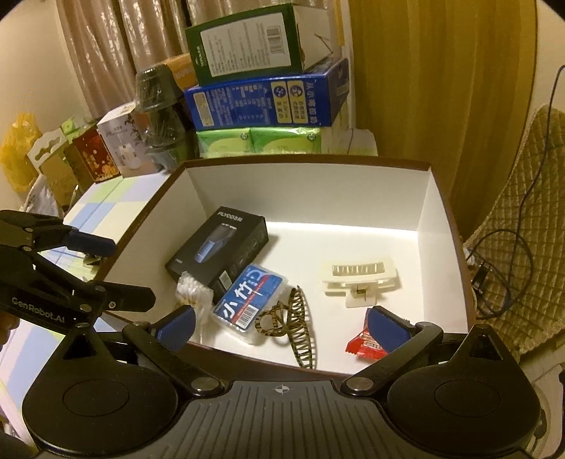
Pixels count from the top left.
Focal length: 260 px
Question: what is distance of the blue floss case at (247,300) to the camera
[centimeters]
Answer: 28.7 centimeters

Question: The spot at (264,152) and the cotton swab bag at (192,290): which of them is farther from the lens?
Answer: the spot at (264,152)

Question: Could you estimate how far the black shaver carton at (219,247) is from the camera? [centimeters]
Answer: 32.9 centimeters

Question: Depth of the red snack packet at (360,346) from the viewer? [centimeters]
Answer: 23.0 centimeters

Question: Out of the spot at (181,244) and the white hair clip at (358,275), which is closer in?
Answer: the white hair clip at (358,275)

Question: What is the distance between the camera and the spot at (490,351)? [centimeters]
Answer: 6.2 centimeters

